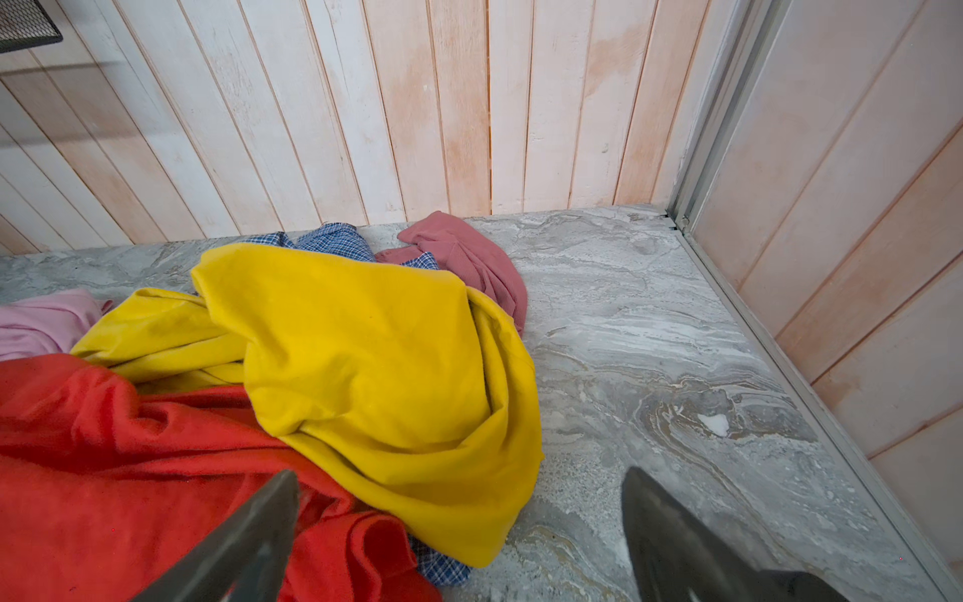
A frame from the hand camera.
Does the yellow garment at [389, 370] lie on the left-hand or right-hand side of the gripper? left
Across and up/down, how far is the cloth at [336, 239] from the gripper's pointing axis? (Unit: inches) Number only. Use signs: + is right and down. [-6.0, 1.9]
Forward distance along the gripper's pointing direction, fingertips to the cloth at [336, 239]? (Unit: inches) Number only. 14.2
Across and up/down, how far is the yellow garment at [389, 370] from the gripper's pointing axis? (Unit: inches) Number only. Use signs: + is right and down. [-1.4, 1.1]
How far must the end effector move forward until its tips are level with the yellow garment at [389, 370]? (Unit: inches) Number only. 3.2
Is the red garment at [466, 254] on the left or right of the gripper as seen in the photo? right
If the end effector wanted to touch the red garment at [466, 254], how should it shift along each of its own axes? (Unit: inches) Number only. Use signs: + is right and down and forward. [0.5, 1.9, 12.0]
